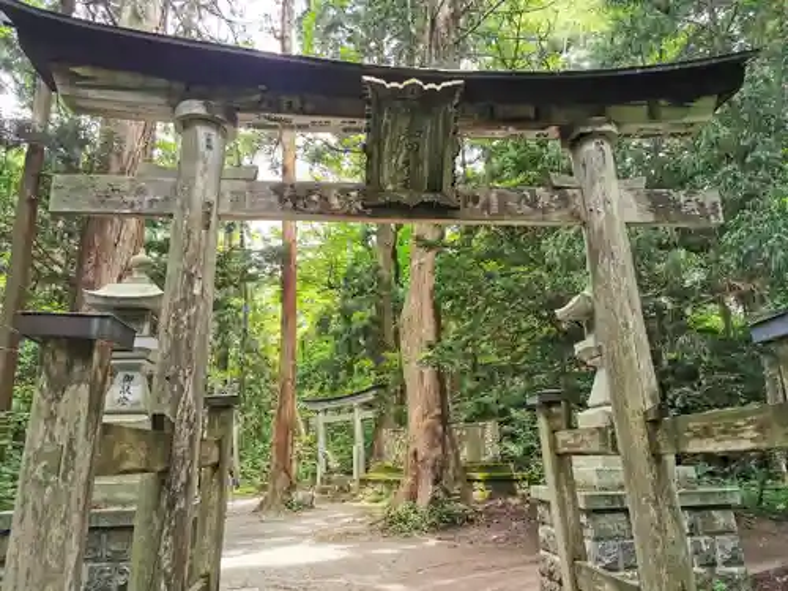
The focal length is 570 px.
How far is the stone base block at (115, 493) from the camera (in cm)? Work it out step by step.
Edges: (92, 492), (138, 490)
True size ~ 31.4 cm
Size in pixels = sqrt((138 - 92)**2 + (492 - 490)**2) = 46 px
Depth = focal length * true size / size in pixels = 570 * 31.4 / 46 = 389.1 cm
